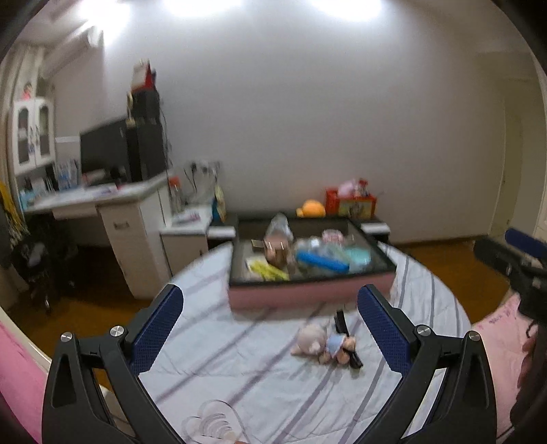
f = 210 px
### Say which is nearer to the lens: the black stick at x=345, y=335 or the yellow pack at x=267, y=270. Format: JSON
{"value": "black stick"}

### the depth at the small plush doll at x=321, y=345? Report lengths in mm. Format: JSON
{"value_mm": 219}

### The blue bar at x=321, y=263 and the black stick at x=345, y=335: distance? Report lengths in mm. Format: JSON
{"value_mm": 122}

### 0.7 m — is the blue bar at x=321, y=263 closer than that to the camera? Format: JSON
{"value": true}

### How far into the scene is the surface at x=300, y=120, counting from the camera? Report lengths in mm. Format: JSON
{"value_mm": 1275}

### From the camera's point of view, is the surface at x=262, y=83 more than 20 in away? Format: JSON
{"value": true}

